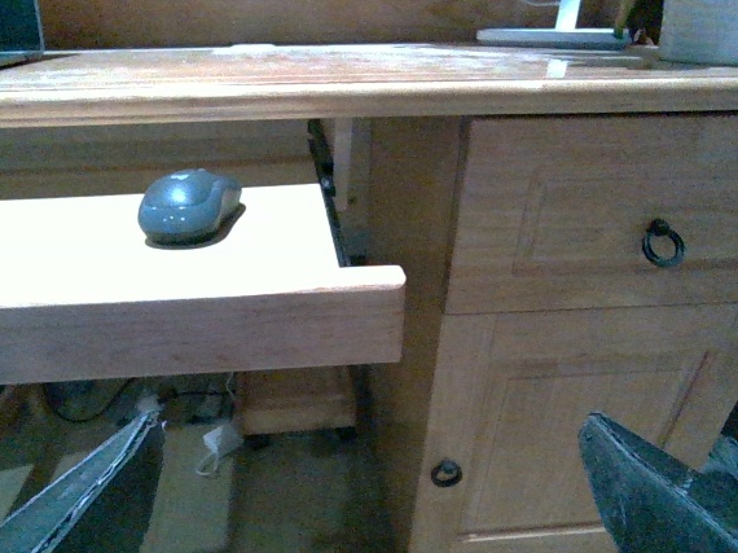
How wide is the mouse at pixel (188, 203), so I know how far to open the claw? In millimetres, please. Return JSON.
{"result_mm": 69}
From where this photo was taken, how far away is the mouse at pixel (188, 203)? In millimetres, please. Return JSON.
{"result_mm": 329}
